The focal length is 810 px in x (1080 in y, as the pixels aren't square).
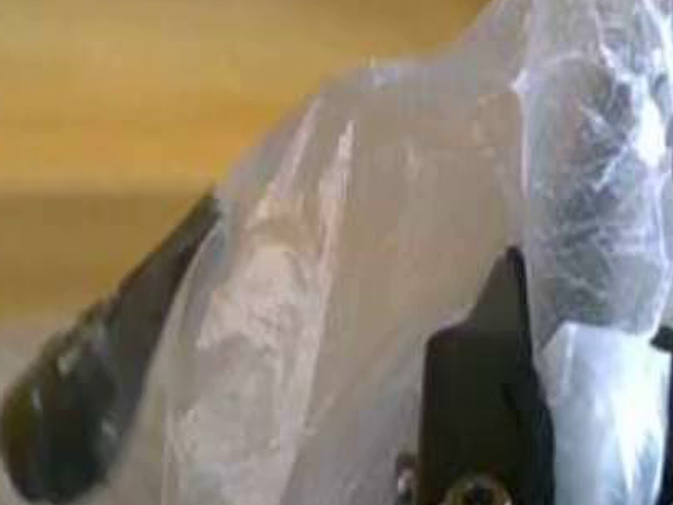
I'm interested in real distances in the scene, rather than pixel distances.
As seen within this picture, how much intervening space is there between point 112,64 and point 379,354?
34.2cm

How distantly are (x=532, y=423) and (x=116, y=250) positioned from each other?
323mm

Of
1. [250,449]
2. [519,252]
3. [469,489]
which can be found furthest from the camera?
[250,449]

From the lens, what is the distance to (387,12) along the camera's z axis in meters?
0.574

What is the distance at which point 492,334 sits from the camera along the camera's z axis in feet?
0.375

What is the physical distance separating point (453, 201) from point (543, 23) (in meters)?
0.031

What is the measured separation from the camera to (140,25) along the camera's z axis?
1.554 ft

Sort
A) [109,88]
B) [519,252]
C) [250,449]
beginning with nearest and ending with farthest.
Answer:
[519,252] → [250,449] → [109,88]

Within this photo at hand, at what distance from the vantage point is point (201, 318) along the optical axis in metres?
0.167

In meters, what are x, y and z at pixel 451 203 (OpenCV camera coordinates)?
(0.021, -0.007, 0.141)

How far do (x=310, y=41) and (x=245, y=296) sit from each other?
379mm

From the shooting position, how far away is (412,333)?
0.141 m

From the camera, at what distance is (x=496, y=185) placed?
0.135 metres

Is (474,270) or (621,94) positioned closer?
(621,94)

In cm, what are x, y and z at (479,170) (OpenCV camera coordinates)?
(2.5, -1.1, 13.8)

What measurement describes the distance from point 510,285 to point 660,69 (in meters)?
0.033

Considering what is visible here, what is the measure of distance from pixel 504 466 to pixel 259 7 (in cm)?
44.9

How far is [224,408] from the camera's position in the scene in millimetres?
160

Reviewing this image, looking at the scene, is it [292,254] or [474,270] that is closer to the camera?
[474,270]

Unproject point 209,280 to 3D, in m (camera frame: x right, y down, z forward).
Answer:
(-0.024, 0.004, 0.168)

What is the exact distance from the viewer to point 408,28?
1.885 feet

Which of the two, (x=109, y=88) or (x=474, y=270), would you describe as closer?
(x=474, y=270)

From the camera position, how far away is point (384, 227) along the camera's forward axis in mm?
150
